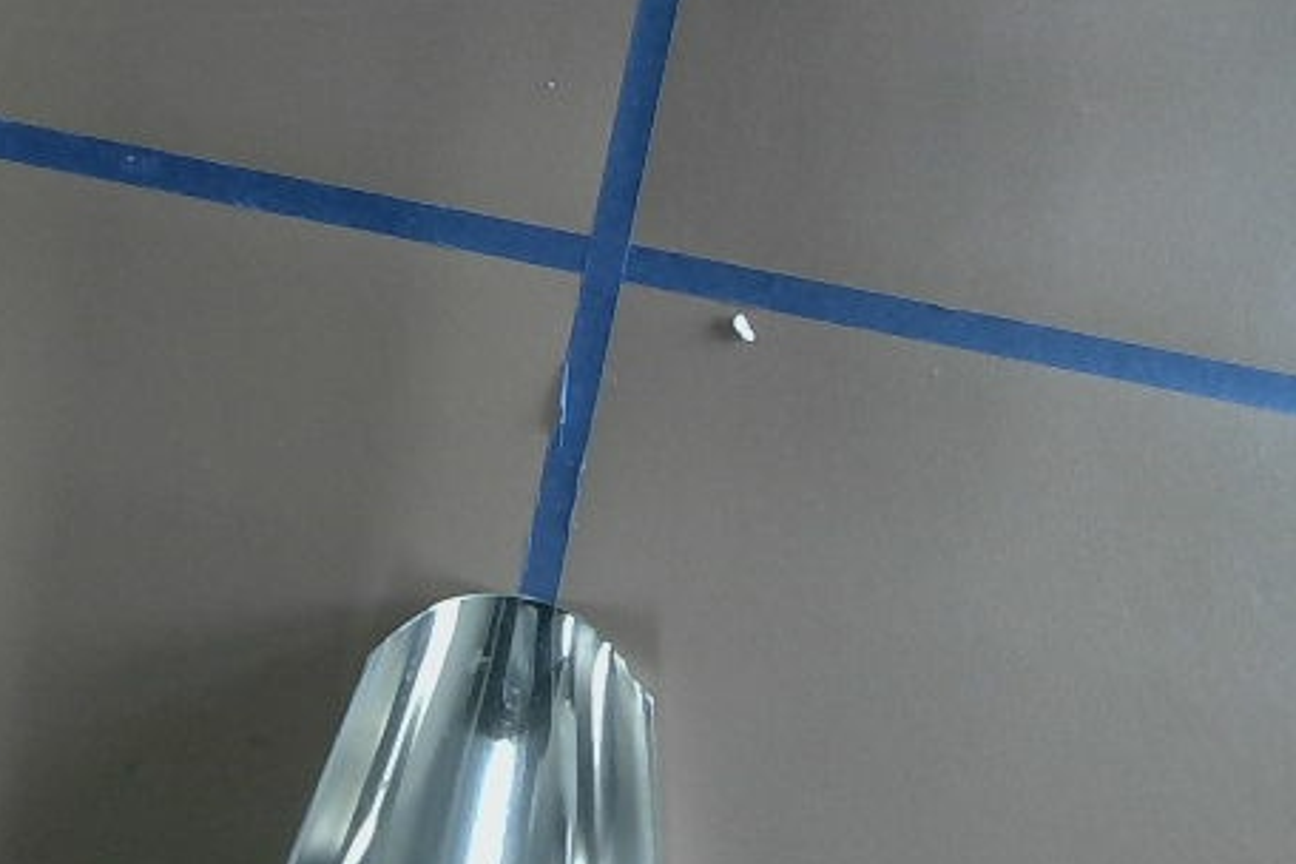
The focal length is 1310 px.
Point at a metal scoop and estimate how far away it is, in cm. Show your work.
Pixel: (478, 842)
Edge pixels: (316, 792), (655, 792)
Size in pixels = 655 - 316 = 339 px
Actual size ~ 8.2 cm
Depth = focal length * actual size / size in pixels = 1310 * 8.2 / 339 = 31.7 cm
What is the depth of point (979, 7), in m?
0.340
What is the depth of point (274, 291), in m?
0.333
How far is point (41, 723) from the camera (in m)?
0.331
